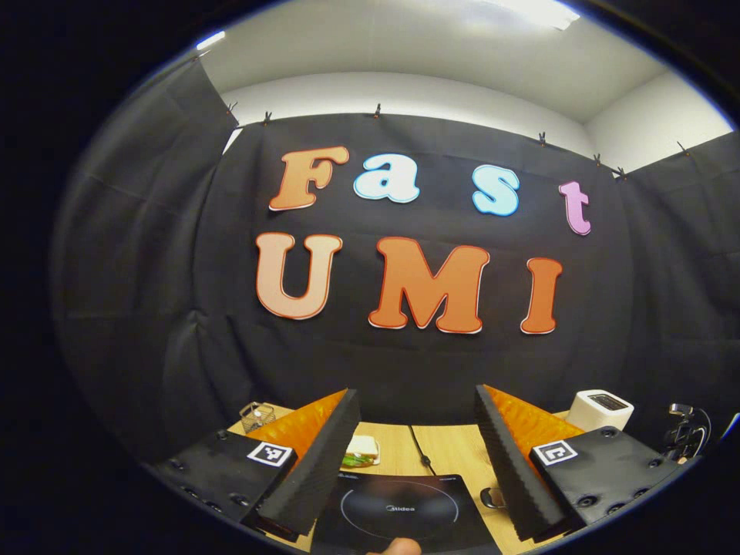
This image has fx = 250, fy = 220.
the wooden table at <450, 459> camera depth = 17.6 in
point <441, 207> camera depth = 29.9 in
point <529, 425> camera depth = 2.9 in
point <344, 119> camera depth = 35.5 in
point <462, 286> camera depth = 28.0 in
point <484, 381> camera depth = 26.5 in
